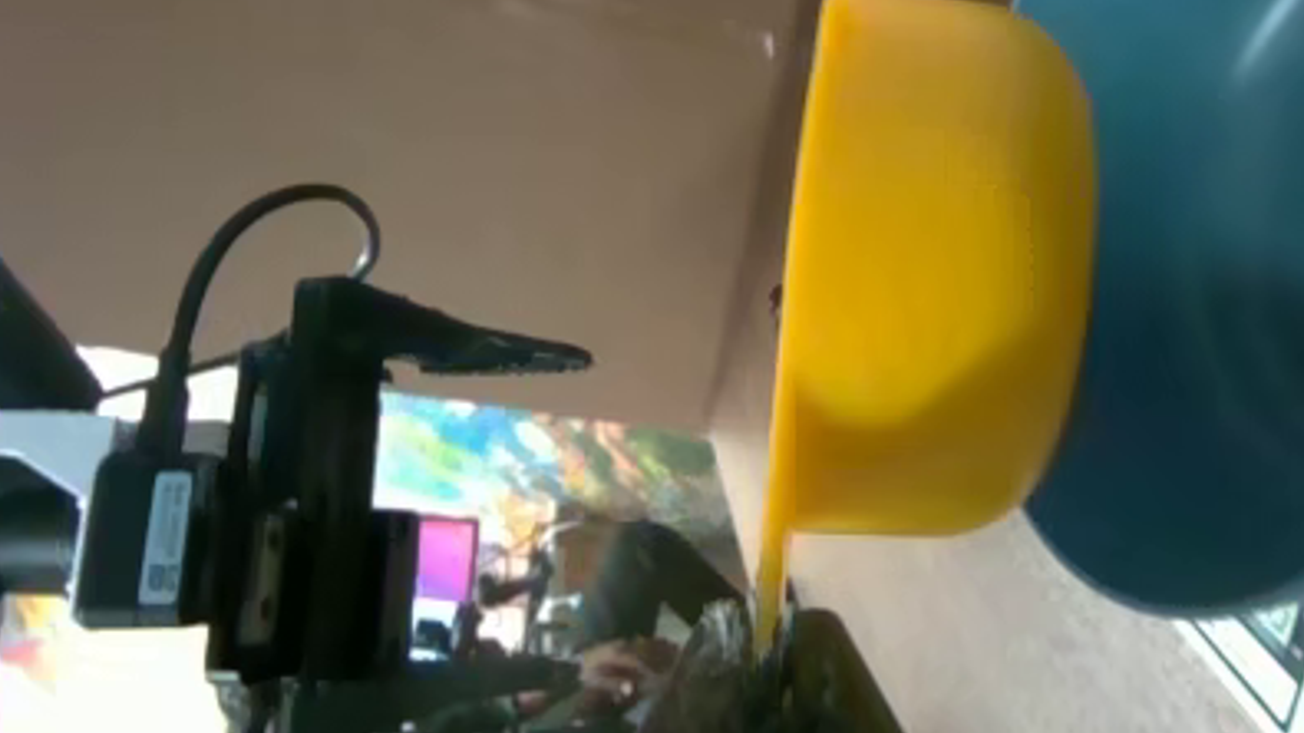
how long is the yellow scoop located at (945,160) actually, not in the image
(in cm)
about 5.5 centimeters
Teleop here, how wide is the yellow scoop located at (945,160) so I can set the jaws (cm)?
about 2.9 centimeters
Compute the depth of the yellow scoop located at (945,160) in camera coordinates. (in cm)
about 10.2 centimeters
